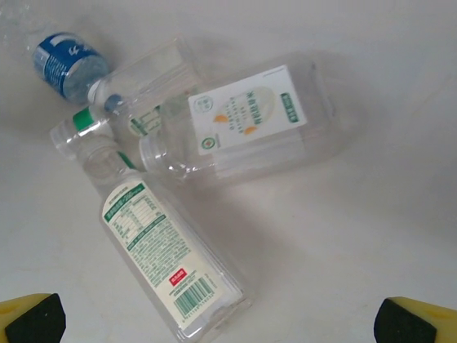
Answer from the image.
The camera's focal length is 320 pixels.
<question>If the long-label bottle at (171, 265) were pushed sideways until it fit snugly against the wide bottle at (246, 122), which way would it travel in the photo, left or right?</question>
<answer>Right</answer>
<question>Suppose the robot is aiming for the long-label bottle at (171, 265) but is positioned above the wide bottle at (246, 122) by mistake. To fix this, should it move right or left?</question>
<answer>Left</answer>
